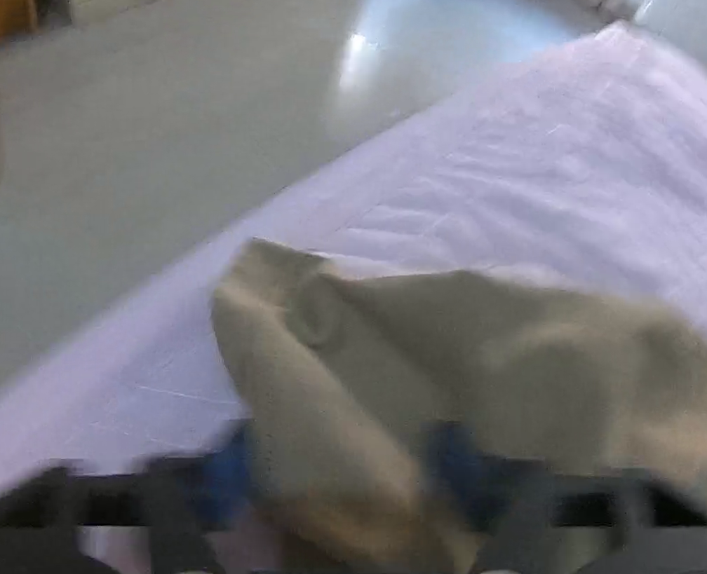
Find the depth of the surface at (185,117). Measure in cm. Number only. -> 103.2
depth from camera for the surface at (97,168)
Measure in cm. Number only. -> 90.3
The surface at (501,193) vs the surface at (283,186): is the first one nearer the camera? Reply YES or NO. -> YES.
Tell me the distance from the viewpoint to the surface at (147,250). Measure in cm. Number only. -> 83.1
